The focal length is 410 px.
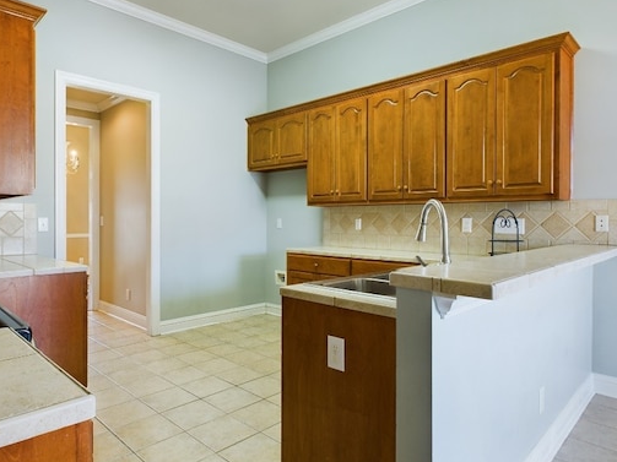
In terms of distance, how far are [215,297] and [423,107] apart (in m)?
2.90

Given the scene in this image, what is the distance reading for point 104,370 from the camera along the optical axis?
312 cm

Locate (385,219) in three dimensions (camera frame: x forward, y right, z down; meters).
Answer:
(3.94, 0.73, -0.11)

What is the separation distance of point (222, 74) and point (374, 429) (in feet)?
13.7

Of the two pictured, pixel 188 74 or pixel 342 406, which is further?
pixel 188 74

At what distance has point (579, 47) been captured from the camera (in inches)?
113

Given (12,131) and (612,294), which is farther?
(612,294)

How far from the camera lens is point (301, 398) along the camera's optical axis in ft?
5.42

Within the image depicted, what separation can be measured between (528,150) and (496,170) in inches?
9.2

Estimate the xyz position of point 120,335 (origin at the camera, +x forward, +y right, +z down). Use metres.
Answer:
(4.08, -1.92, 1.06)

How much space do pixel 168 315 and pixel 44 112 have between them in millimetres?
2184

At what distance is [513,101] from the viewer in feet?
9.40

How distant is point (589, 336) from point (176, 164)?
377 centimetres

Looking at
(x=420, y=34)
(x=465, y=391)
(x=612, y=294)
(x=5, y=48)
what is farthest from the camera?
(x=420, y=34)

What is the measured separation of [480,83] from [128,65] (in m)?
3.08

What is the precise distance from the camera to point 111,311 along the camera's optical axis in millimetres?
5025

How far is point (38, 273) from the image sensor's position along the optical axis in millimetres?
2135

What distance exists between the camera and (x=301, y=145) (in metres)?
4.21

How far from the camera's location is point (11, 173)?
2291mm

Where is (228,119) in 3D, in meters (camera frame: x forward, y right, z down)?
(4.64, -0.93, -1.29)

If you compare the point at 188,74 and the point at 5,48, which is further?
the point at 188,74

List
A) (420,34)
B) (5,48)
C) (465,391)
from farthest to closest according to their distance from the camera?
(420,34), (5,48), (465,391)

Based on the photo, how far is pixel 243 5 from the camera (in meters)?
3.73
